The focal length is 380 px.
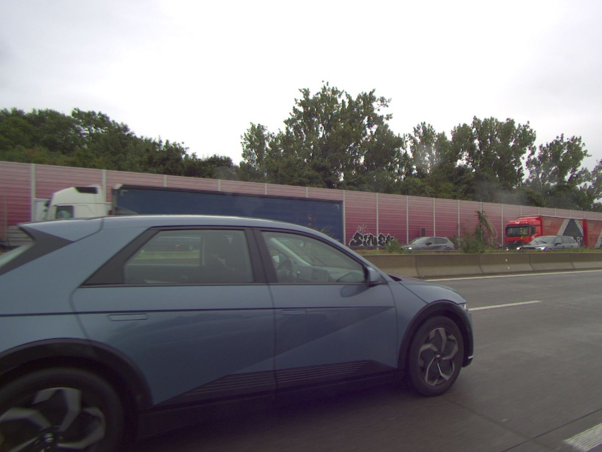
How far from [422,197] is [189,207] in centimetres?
2811

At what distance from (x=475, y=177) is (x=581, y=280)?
1613 inches

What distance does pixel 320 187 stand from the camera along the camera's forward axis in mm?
35509

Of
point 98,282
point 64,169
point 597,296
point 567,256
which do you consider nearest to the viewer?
point 98,282

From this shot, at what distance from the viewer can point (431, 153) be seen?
6812 centimetres

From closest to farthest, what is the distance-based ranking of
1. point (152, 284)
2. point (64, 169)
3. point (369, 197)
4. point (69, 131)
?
point (152, 284)
point (64, 169)
point (369, 197)
point (69, 131)

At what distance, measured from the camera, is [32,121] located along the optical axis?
58818 millimetres

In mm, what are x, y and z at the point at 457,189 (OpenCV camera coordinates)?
(19476, -4340, 46589)

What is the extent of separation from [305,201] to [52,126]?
46.7 meters

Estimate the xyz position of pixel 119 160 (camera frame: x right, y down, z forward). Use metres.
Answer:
(-22.85, -7.99, 49.78)

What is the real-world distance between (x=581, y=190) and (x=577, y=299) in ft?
258

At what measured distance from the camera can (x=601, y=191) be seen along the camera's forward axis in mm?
68171

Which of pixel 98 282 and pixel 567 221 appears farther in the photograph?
pixel 567 221

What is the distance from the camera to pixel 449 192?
1976 inches

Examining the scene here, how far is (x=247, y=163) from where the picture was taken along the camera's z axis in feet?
218

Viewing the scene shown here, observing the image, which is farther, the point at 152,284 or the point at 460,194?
the point at 460,194

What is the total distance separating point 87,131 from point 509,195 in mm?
61960

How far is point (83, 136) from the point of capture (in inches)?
2120

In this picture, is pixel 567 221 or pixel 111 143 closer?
pixel 567 221

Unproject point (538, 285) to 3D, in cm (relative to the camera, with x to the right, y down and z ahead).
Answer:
(696, 169, 1088)

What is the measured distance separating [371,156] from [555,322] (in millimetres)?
73502

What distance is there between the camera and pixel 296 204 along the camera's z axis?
956 inches

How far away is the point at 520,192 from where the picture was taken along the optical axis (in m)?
53.5
